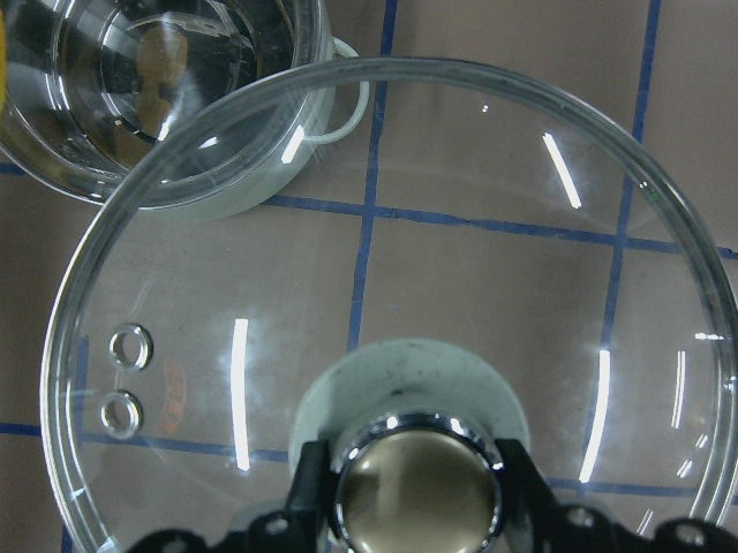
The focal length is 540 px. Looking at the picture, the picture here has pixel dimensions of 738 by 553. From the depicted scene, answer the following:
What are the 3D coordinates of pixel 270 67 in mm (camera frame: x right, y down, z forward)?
(-80, -166, 426)

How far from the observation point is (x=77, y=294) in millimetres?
184

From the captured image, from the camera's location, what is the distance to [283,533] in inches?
4.23

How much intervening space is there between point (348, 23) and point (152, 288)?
29.4 centimetres

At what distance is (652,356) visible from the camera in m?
0.502

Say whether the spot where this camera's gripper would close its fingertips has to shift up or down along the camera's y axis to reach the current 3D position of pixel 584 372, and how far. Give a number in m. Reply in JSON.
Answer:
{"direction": "down", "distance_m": 0.032}

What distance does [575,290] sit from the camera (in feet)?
1.626

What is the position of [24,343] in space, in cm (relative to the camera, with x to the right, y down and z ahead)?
(-31.7, 6.2, 48.8)

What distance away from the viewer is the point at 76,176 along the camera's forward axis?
0.355 meters

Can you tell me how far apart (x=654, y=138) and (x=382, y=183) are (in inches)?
9.86

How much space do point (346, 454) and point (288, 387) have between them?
0.377 meters

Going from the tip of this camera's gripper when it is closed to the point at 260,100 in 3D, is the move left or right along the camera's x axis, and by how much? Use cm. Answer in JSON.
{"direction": "left", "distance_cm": 5.0}

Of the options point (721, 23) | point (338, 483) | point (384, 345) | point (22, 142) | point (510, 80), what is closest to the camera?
point (338, 483)

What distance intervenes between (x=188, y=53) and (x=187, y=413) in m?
0.313

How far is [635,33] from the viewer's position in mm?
478

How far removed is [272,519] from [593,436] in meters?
0.469

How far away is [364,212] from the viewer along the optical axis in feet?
1.591

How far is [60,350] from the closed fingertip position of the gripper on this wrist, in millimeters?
125

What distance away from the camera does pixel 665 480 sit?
511 millimetres

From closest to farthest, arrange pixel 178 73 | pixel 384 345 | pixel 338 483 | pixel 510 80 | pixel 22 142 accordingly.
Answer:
1. pixel 338 483
2. pixel 384 345
3. pixel 510 80
4. pixel 22 142
5. pixel 178 73

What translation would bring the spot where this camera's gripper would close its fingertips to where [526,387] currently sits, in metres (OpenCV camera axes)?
(0.133, 0.046, 0.342)

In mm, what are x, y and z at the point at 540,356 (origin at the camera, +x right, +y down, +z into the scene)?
(157, 75, 500)

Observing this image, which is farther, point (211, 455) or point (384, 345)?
point (211, 455)

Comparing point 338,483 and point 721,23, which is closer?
point 338,483

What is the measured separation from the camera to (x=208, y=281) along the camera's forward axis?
1.597 feet

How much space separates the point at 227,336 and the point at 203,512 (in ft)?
0.489

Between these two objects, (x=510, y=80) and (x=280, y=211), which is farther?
(x=280, y=211)
